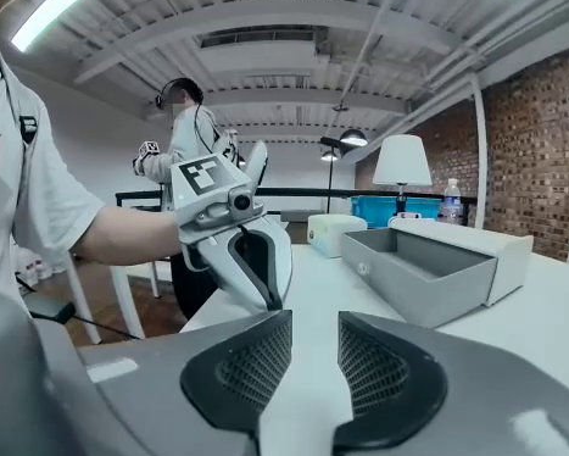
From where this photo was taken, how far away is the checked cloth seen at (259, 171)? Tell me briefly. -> I don't see a checked cloth.
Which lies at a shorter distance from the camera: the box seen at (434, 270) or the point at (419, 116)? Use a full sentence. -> Of the point at (419, 116) and the box seen at (434, 270), the one nearer the lens is the box seen at (434, 270).
